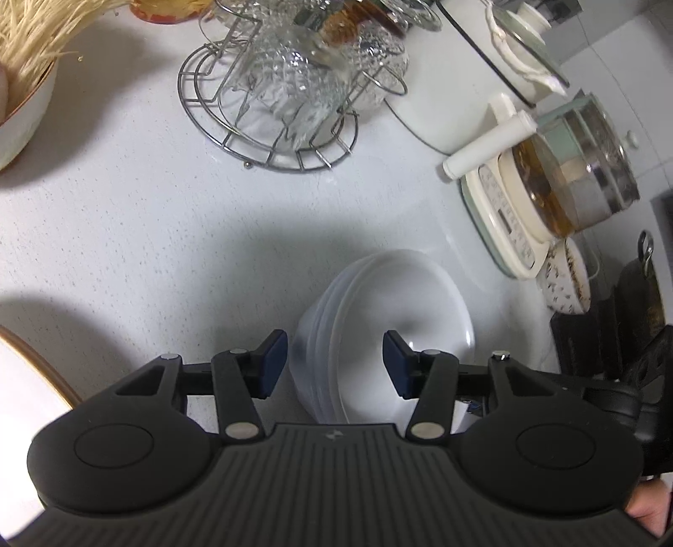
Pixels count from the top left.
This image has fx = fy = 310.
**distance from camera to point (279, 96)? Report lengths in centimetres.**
Around 15.4 cm

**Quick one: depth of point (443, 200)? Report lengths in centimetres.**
Around 32.7 cm

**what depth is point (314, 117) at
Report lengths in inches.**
Around 6.9 in

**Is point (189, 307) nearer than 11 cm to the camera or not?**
No

